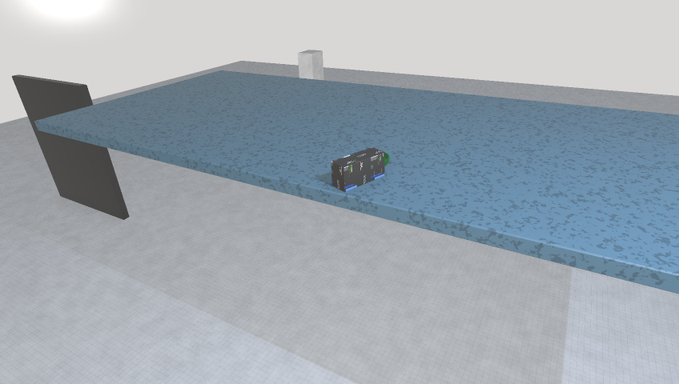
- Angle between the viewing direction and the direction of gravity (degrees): 62°
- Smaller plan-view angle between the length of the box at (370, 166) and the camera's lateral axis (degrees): 39°
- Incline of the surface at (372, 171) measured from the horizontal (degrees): 90°
